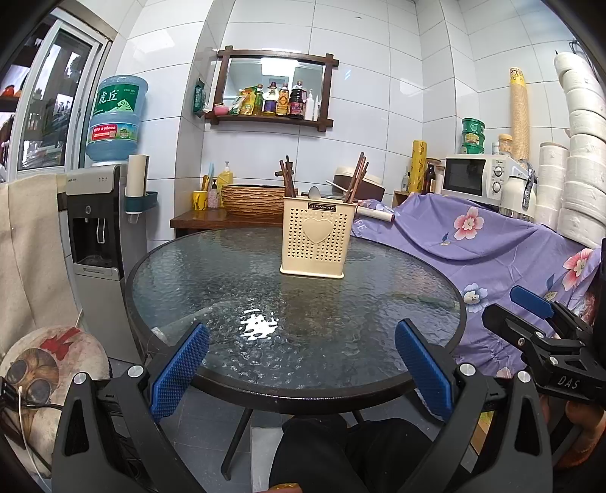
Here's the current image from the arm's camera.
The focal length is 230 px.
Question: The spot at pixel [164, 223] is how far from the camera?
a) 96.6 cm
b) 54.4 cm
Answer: a

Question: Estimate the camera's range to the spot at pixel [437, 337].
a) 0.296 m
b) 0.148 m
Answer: a

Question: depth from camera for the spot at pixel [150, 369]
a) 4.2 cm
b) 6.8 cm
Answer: b

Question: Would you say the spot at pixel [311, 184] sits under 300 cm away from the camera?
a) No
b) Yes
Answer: b

